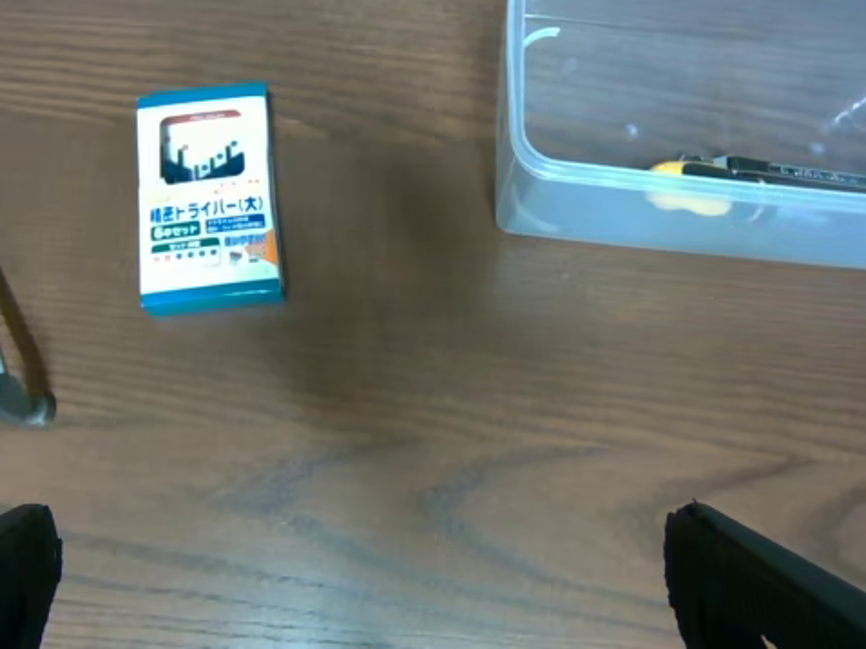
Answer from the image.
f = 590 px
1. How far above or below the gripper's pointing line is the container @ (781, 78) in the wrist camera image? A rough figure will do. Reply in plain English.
Looks like 5 cm up.
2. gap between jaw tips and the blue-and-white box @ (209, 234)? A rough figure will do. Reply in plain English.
26 cm from the fingertips.
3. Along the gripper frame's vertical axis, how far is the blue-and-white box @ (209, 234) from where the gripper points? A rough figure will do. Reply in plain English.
Move the gripper 3 cm down.
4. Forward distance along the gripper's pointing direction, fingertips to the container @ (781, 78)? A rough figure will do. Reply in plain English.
The container @ (781, 78) is 35 cm ahead.
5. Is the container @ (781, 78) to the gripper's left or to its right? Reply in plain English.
The container @ (781, 78)? right.
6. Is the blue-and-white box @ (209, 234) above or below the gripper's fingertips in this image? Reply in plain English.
In the image, the blue-and-white box @ (209, 234) is above the gripper's fingertips.
